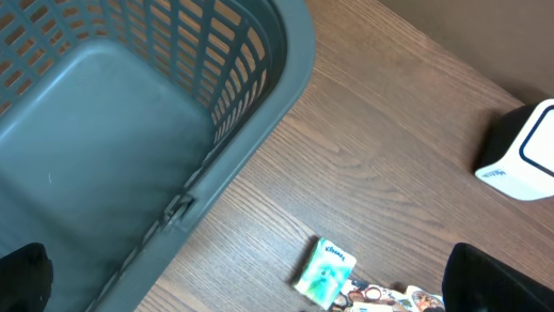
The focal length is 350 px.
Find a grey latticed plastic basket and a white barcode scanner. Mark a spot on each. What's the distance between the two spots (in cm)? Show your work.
Grey latticed plastic basket: pixel (99, 68), depth ≈ 46.6 cm
White barcode scanner: pixel (523, 158), depth ≈ 46.2 cm
Difference across the image ≈ 58.4 cm
Depth difference = 46.6 − 46.2 = 0.4 cm
Straight-line distance = √(difference across the image² + depth difference²) = √(58.4² + 0.4²) = 58.4 cm
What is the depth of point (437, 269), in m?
0.484
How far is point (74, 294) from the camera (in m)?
0.404
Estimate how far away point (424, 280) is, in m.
0.479
